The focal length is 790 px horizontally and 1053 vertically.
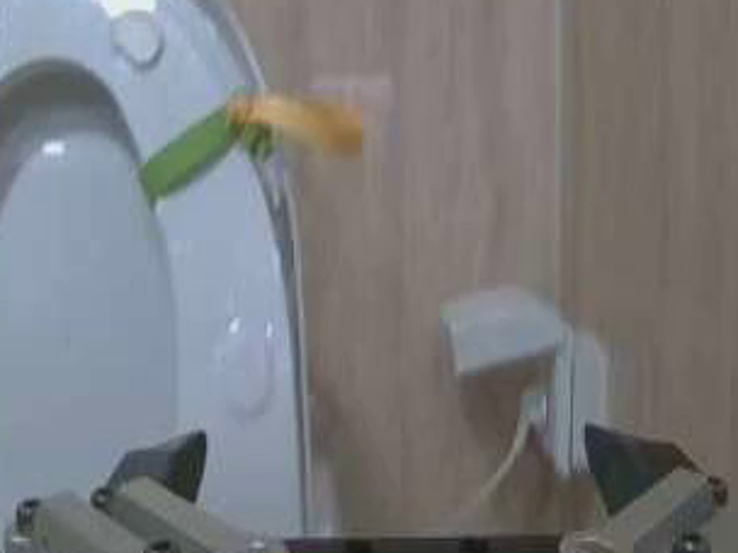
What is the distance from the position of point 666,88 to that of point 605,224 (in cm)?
15.9

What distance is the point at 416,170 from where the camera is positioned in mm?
896

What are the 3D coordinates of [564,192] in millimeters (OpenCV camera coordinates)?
(221, -72, 887)

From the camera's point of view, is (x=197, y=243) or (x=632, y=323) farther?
(x=632, y=323)

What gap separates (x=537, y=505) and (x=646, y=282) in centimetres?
30.8

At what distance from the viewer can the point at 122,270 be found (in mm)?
593

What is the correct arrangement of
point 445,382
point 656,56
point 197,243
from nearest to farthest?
point 197,243, point 656,56, point 445,382

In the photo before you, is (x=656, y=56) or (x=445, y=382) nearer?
(x=656, y=56)

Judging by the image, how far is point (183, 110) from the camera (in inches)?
22.18

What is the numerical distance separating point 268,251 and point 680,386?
336 mm

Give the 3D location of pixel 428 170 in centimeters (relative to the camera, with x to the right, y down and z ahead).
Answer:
(6.8, -9.1, 89.7)

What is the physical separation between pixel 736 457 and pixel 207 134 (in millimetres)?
406

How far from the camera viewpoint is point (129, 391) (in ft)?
1.930

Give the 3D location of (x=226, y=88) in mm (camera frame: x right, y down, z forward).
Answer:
(-104, -104, 569)

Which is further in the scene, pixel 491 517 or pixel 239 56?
pixel 491 517

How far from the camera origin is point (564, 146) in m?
0.883

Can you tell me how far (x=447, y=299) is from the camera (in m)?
0.911

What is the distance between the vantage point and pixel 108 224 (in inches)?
23.44

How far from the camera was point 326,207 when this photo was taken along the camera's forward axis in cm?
89.2

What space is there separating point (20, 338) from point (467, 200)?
0.498 metres

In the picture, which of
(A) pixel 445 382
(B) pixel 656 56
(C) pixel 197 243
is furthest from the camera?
(A) pixel 445 382

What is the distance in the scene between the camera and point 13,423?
1.929 feet

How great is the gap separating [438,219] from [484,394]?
0.162 m
